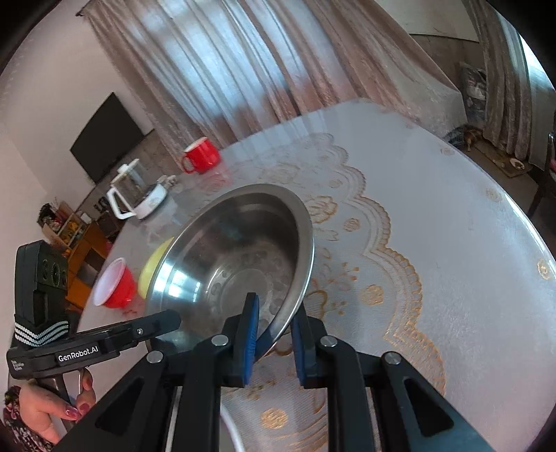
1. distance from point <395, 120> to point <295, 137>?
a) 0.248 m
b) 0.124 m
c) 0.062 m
a) 0.248 m
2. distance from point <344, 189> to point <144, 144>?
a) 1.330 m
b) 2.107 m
b) 2.107 m
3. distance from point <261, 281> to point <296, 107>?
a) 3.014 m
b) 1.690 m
b) 1.690 m
